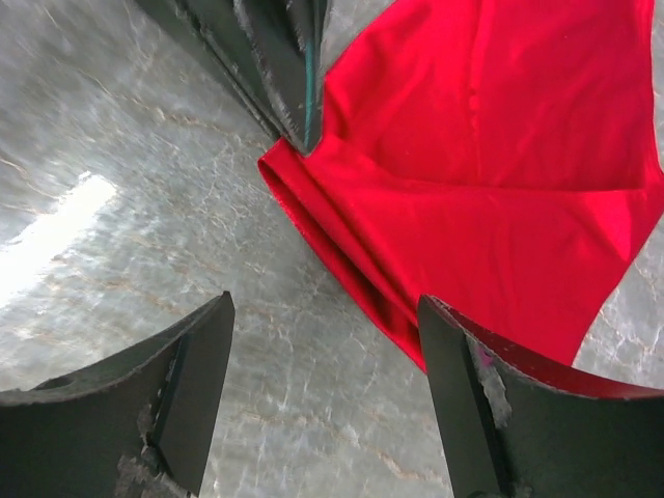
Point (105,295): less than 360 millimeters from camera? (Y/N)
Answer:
Y
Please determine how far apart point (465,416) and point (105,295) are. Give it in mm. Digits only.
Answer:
159
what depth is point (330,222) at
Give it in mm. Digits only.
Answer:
206
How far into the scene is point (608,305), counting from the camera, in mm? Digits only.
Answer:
284
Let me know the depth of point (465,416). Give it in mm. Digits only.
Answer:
100
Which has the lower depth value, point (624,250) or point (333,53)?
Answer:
point (333,53)
